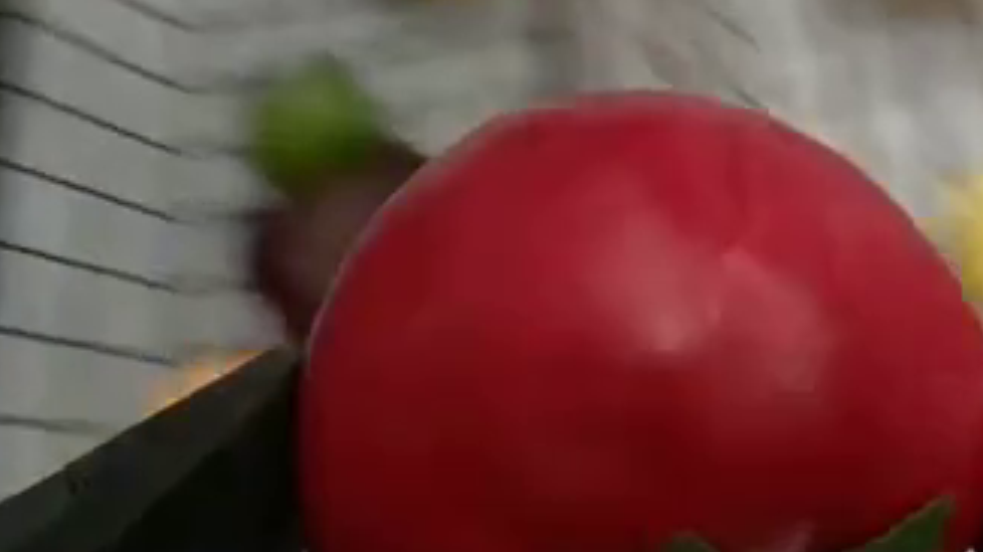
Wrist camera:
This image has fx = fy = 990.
Estimate how far from the lens the red tomato at [652, 399] is. [metres] Digits only.
0.074
